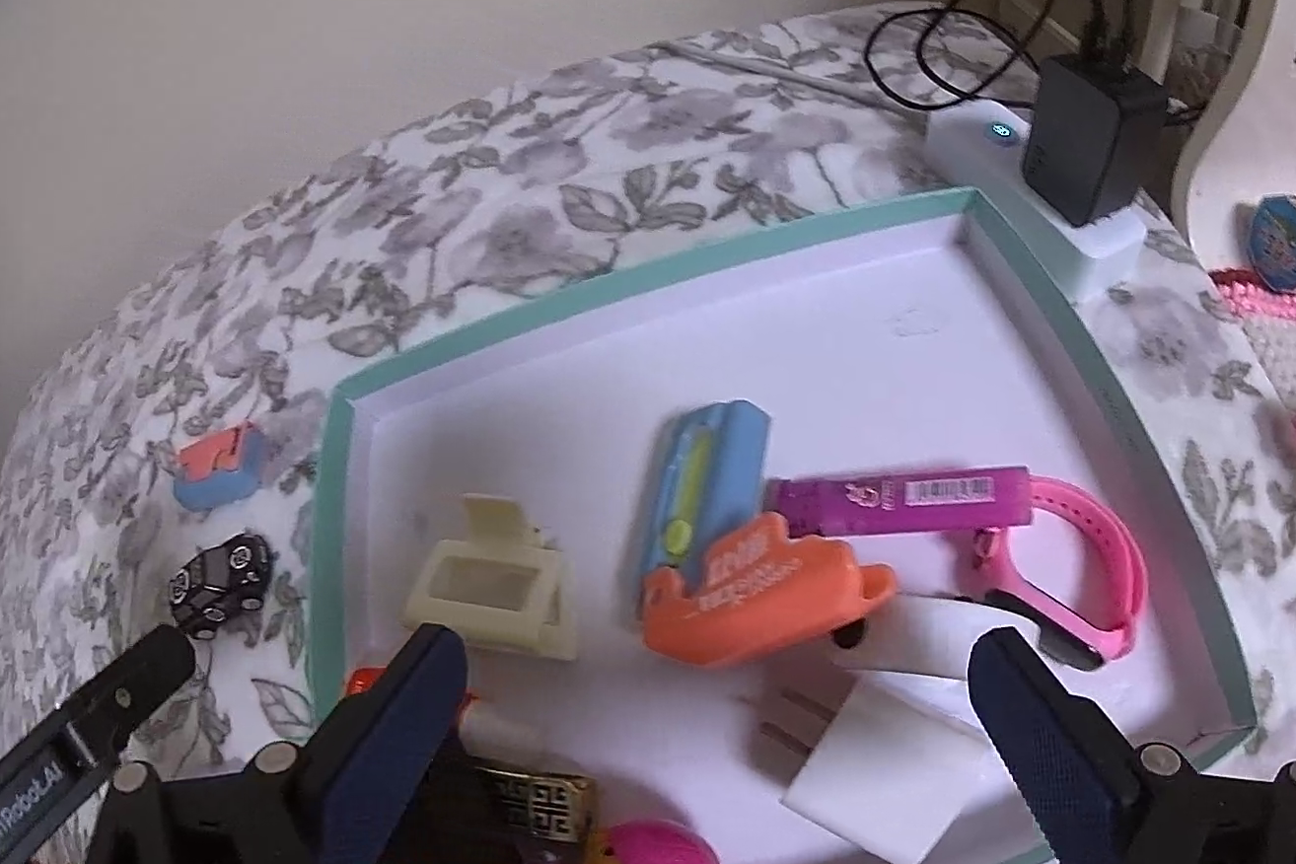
After the wrist spins the camera 360 degrees about its viewing axis, where does the teal-rimmed white tray at pixel [1116, 388] appear, right or left?
=> Right.
If you convert top-origin pixel y to y-up coordinates using y' = height - y, which has the smaller y', the pink watch or the white power strip?
=> The pink watch.
In a depth map where nearer surfaces are rendered brighter, which of the white charger or the white power strip would appear darker?
=> The white power strip.
Which way would a fan aimed from the cream clip at pixel [495, 595] at the pink watch push the air, left or right as seen by the camera?
=> Right.
If this photo were rotated 180 degrees, which would then sit nearer the bottom edge, the white power strip or the pink watch?
=> The white power strip.
To start with the rightmost of the two items in the image, which should the arm pick up, the white power strip or the cream clip at pixel [495, 595]?
=> The white power strip.
